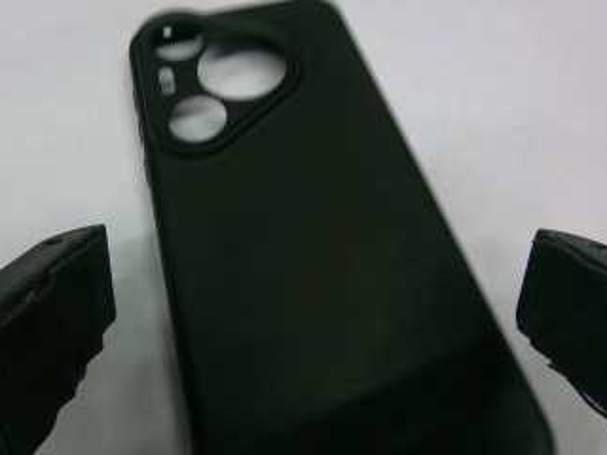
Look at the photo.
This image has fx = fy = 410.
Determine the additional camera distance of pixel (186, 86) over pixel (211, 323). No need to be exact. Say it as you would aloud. Four centimetres.
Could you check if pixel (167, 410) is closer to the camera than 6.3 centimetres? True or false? False.
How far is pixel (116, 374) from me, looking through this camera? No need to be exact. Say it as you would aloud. Ten centimetres.
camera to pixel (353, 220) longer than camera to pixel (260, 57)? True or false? False.
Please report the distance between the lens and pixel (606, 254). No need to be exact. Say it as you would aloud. Eight centimetres.
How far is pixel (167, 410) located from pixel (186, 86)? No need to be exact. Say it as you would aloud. Ten centimetres.
